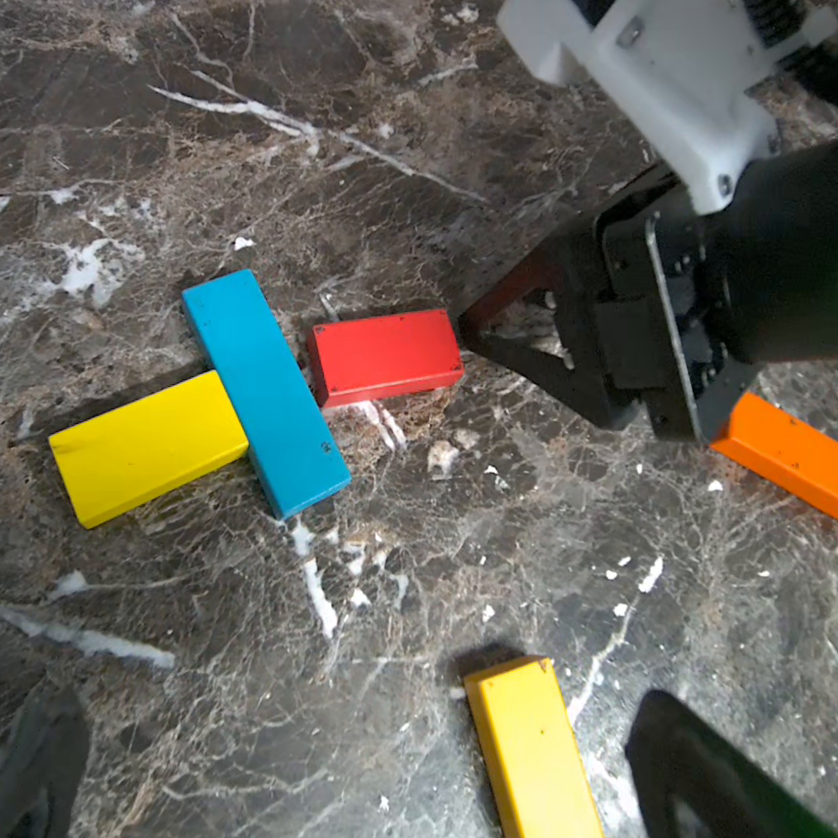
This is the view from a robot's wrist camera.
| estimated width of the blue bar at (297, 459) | 1.1 inches. |
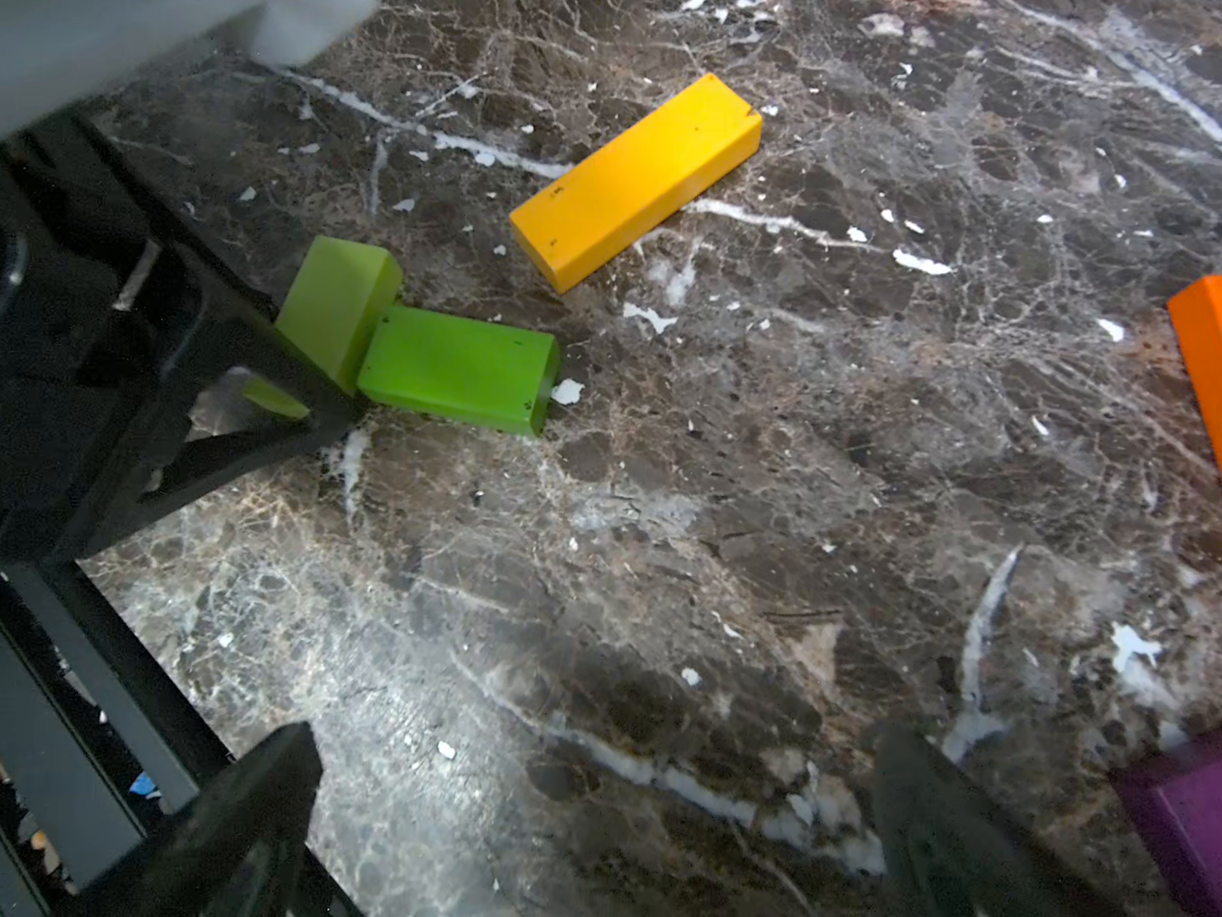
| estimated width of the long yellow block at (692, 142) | 1.3 inches. |
